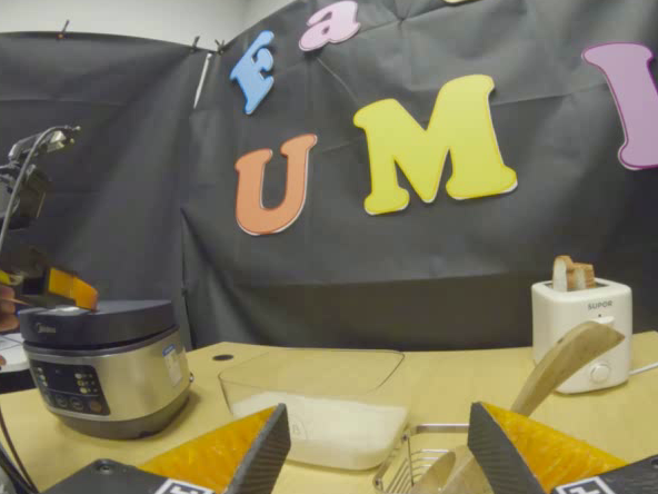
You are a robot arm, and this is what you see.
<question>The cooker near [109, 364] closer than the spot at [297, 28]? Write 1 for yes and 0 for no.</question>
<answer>1</answer>
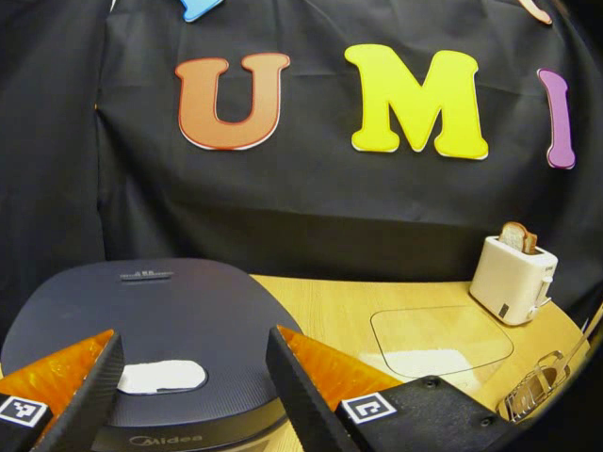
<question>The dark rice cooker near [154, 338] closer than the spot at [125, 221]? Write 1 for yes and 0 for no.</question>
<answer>1</answer>
